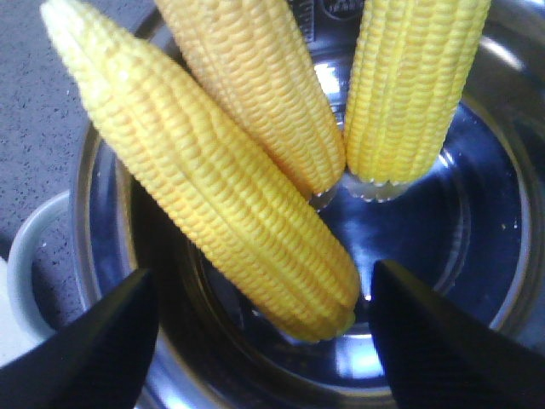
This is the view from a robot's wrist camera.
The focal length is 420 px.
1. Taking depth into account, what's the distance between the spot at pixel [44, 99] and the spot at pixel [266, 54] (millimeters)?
245 millimetres.
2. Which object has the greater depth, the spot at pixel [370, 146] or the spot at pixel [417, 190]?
The spot at pixel [417, 190].
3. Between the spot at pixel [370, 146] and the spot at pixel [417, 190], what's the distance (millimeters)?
71 millimetres.
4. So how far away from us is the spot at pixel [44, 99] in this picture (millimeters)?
340 millimetres.
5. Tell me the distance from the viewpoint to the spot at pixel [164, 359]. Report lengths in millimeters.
158 millimetres.
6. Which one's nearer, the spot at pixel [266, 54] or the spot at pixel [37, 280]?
The spot at pixel [266, 54].
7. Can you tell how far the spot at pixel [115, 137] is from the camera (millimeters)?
159 millimetres.
